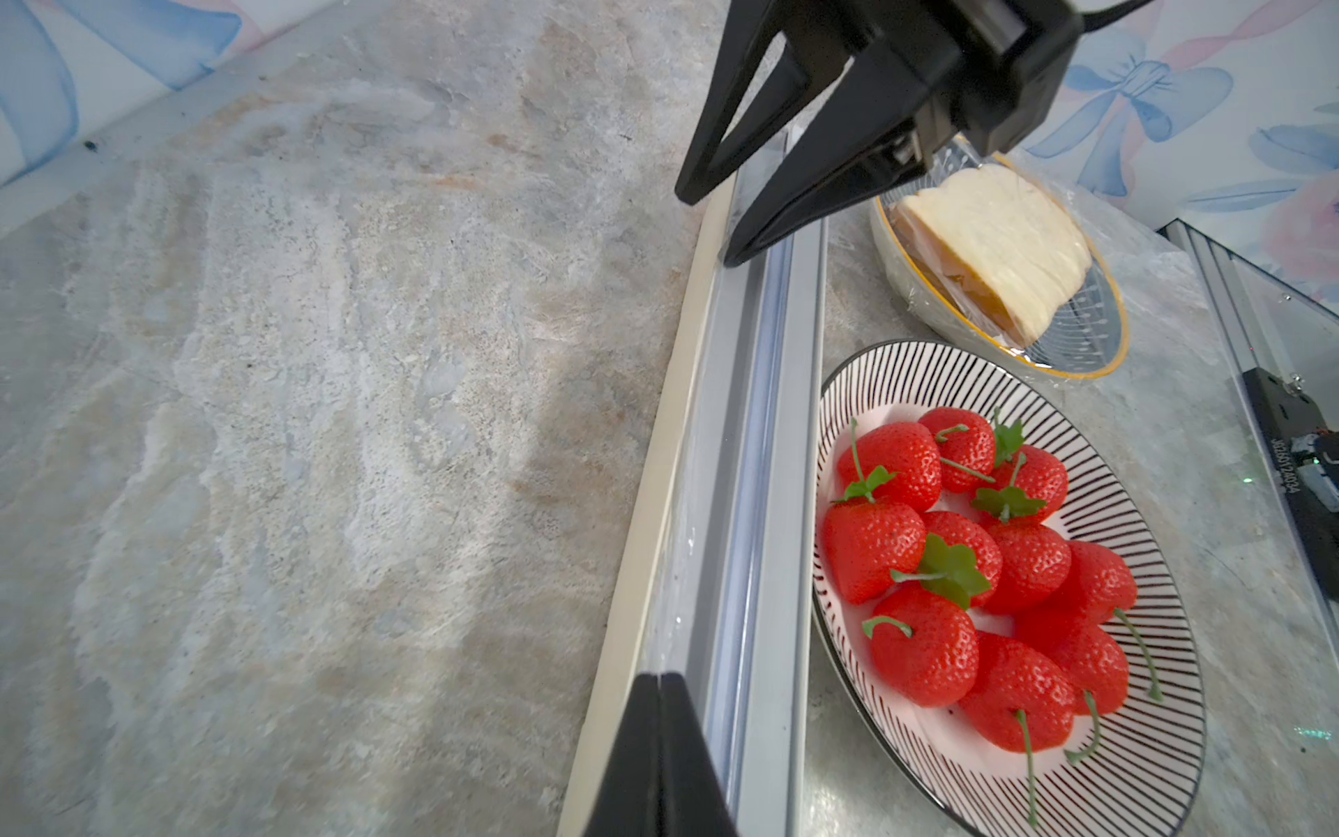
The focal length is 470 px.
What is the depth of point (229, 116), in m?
0.220
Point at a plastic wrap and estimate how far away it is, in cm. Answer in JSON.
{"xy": [1081, 347], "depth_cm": 30.1}
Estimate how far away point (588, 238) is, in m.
0.256
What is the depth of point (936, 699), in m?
0.172
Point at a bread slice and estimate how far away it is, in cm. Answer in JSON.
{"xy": [983, 231], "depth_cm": 30.4}
